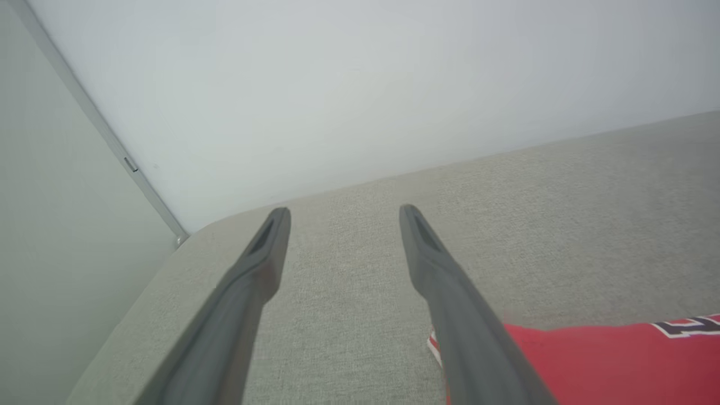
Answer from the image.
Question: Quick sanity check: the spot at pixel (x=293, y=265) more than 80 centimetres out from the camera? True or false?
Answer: false

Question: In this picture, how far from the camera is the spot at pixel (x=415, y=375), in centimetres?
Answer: 19.9 centimetres

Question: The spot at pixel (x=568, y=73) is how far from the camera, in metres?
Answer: 0.533 metres

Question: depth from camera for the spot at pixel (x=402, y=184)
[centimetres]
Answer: 43.6 centimetres

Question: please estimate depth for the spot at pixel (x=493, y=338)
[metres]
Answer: 0.057 metres

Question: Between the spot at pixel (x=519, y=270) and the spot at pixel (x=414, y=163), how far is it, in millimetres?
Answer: 417 millimetres

